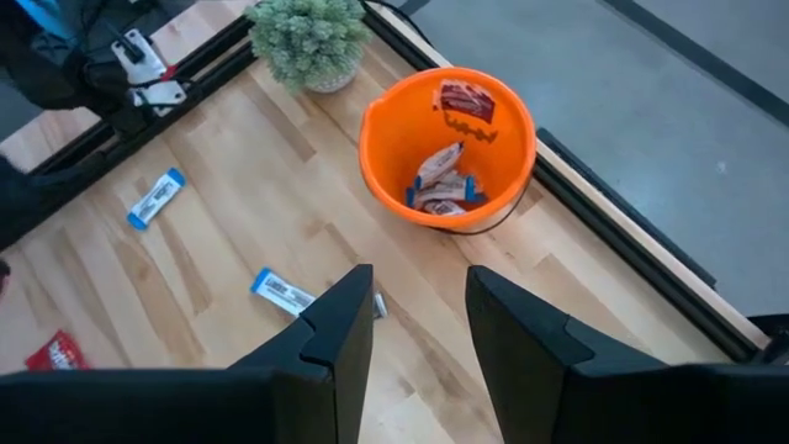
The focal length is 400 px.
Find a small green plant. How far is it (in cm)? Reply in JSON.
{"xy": [308, 32], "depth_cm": 48.0}
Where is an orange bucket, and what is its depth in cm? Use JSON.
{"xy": [448, 105], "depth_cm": 45.2}
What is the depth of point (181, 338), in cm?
50.6
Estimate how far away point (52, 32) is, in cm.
46.4
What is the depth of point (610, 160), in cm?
136.1
